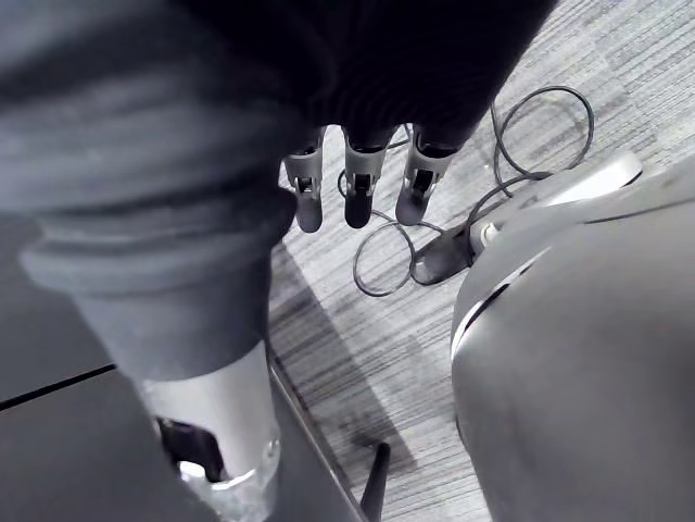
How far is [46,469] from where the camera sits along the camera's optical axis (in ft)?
0.62

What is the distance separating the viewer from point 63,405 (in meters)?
0.21

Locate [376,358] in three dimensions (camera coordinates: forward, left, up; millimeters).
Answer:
(579, -65, -155)

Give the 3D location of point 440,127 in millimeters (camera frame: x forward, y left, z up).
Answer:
(95, -29, 41)

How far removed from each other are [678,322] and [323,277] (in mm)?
533

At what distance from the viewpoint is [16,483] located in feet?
0.57

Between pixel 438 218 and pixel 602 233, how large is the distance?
0.43 m

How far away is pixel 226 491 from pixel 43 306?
25.3cm

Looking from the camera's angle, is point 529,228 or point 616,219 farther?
point 529,228

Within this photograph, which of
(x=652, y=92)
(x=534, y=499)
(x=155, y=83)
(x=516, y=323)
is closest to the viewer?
(x=155, y=83)

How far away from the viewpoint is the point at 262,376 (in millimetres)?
67

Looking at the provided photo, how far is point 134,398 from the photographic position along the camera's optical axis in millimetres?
252

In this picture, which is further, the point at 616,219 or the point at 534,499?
the point at 616,219

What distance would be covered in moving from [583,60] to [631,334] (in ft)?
1.75

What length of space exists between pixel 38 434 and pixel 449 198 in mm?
519

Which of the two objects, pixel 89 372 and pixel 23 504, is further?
pixel 89 372

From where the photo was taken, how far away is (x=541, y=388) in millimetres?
83

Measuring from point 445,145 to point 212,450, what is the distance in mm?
116

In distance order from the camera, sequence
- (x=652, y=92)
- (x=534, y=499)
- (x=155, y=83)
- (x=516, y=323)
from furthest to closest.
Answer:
(x=652, y=92)
(x=516, y=323)
(x=534, y=499)
(x=155, y=83)

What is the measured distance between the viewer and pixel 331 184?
0.56 meters

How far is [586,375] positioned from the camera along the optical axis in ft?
0.24

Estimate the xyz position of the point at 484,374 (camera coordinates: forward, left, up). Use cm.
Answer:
(10.6, -4.7, -3.4)

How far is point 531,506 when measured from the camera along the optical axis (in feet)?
0.25
